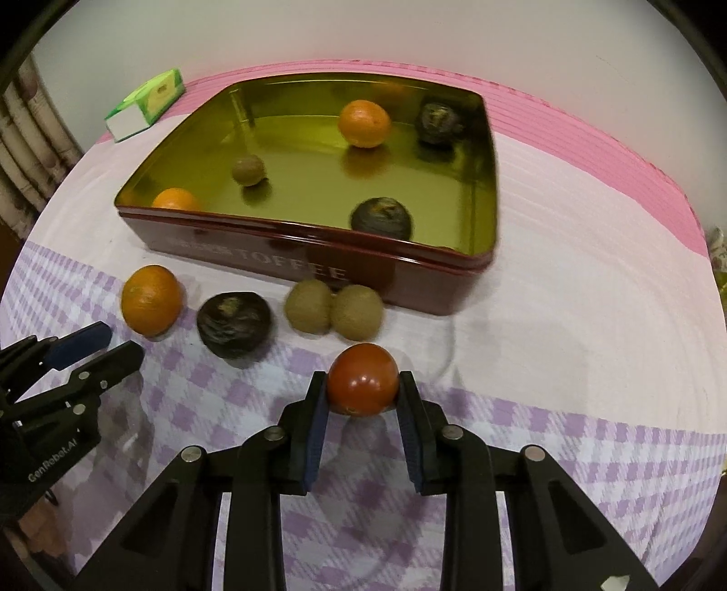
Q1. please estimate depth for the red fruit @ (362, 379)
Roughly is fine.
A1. 4 inches.

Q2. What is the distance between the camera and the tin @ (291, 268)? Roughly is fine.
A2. 5 inches.

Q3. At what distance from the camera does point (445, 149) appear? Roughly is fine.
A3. 8 inches.

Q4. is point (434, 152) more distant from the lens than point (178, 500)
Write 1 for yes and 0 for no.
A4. 1

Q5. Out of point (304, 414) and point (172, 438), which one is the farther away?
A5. Point (172, 438).

